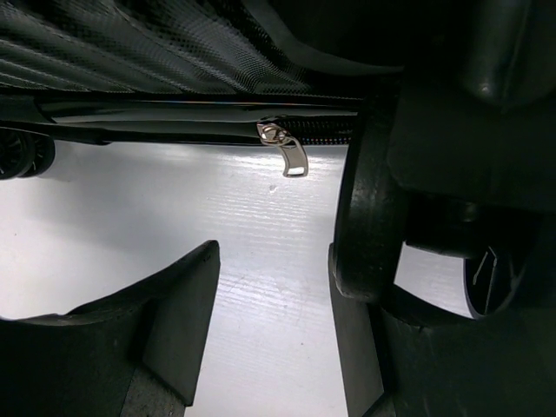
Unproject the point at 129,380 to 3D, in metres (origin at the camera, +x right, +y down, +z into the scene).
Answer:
(-0.032, 0.034, 0.065)

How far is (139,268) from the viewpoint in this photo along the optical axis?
292 millimetres

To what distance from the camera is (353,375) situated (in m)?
0.09

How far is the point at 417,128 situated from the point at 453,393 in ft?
0.14

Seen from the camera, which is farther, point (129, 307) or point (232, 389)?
point (232, 389)

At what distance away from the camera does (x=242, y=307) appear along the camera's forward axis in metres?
0.27

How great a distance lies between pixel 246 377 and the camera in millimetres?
278

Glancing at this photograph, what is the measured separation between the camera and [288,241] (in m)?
0.25

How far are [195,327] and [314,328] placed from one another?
6.42 inches

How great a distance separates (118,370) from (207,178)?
215 mm

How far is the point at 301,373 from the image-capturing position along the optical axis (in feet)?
0.87

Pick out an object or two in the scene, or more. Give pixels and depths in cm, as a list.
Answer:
- wheel [365, 208]: 6.9 cm

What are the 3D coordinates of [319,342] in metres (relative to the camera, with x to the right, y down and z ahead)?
(0.023, 0.103, 0.256)

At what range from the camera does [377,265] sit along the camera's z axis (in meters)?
0.07

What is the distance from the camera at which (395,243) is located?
0.07 metres

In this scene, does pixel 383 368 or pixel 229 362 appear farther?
pixel 229 362

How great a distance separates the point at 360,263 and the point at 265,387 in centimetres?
24.7

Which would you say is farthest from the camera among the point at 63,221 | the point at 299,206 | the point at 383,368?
the point at 63,221
